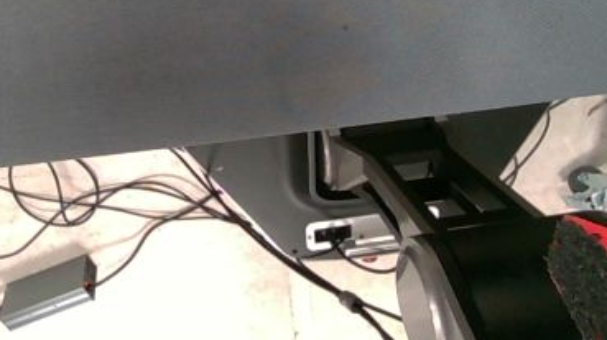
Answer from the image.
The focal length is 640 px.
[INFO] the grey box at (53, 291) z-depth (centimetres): 138
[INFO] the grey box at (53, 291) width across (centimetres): 9
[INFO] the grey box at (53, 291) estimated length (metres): 0.23
